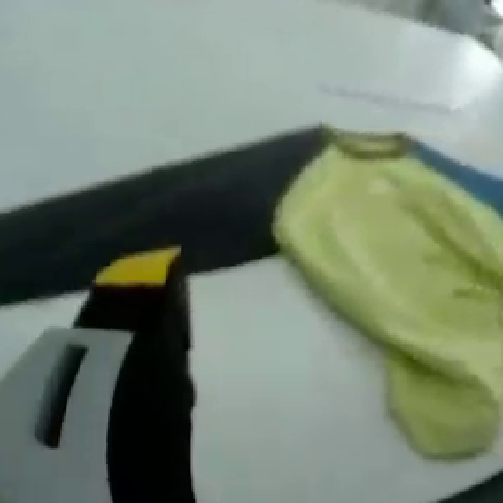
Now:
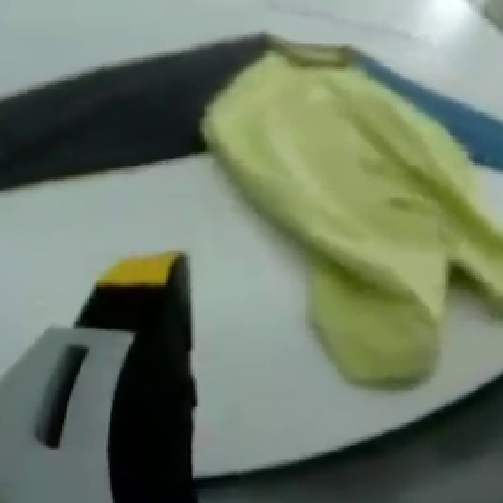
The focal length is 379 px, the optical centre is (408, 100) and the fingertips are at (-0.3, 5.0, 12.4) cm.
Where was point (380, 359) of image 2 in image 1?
[448, 435]
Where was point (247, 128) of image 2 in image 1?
[316, 229]
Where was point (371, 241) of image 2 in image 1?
[436, 333]
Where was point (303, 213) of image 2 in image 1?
[377, 312]
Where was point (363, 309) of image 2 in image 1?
[431, 393]
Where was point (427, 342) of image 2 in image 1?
[490, 421]
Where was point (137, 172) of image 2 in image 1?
[213, 275]
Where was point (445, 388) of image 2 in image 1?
out of view
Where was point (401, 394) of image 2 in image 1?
[465, 463]
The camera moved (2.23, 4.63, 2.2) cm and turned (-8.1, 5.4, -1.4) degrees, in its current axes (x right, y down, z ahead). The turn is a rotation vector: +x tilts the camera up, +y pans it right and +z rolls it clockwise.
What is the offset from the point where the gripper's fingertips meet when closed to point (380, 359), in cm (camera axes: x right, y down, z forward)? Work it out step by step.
Same point in image 1: (448, 435)
Lens distortion: too large to triangulate
Depth ~ 20.4 cm
Right of the camera ~ -1.8 cm
Down from the camera ~ 16.9 cm
From the fingertips = (right, down, depth) - fingertips = (-1.8, 16.9, 20.4) - (-0.3, 5.0, 12.4) = (-1.5, 11.9, 8.0) cm
Between the fingers? no
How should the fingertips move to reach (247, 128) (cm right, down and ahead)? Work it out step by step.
Same point in image 1: (316, 229)
Lens distortion: too large to triangulate
Depth ~ 31.5 cm
Right of the camera ~ -14.4 cm
Down from the camera ~ 2.5 cm
From the fingertips = (right, down, depth) - fingertips = (-14.4, 2.5, 31.5) - (-0.3, 5.0, 12.4) = (-14.1, -2.5, 19.1) cm
Between the fingers? no
